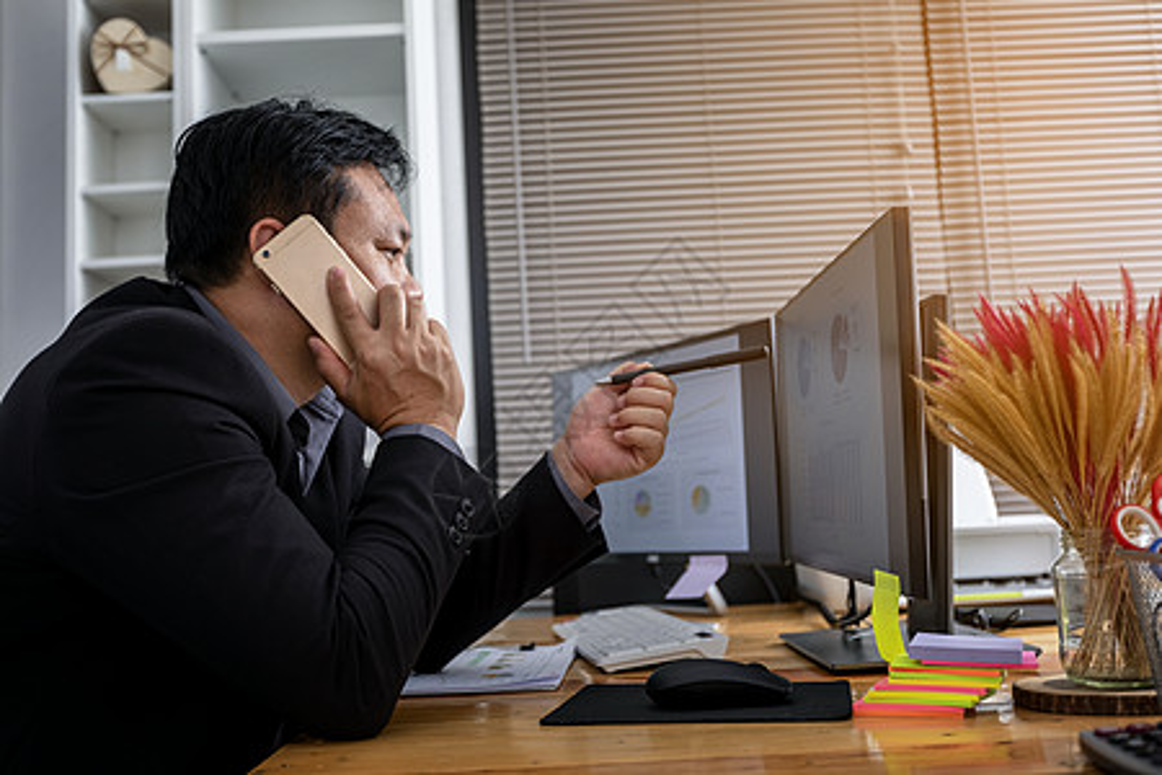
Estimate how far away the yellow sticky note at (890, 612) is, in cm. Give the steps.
Edges: (882, 570), (892, 666)
Real size ≈ 9.0 cm
Size in pixels = √((892 - 882)² + (666 - 570)²) = 97 px
Focal length ≈ 1080 px
Depth = focal length · real size / size in pixels = 1080 · 9.0 / 97 = 100.2 cm
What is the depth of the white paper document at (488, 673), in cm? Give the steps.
Edges: (410, 676), (570, 668)
Real size ≈ 17.7 cm
Size in pixels = √((570 - 410)² + (676 - 668)²) = 160 px
Depth = focal length · real size / size in pixels = 1080 · 17.7 / 160 = 119.5 cm
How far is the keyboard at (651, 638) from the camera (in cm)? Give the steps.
Edges: (554, 628), (728, 643)
Real size ≈ 21.7 cm
Size in pixels = √((728 - 554)² + (643 - 628)²) = 175 px
Depth = focal length · real size / size in pixels = 1080 · 21.7 / 175 = 133.9 cm
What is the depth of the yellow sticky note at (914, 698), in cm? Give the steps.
Edges: (863, 695), (980, 701)
Real size ≈ 9.1 cm
Size in pixels = √((980 - 863)² + (701 - 695)²) = 117 px
Depth = focal length · real size / size in pixels = 1080 · 9.1 / 117 = 84.0 cm
